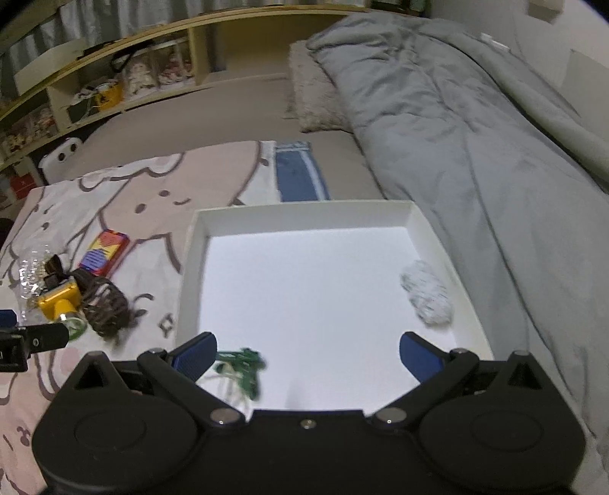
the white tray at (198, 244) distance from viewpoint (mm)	354
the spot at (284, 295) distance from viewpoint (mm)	344
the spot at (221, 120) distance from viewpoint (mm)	706
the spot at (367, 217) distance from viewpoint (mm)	412
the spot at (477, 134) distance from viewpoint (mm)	373
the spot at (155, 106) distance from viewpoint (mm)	807
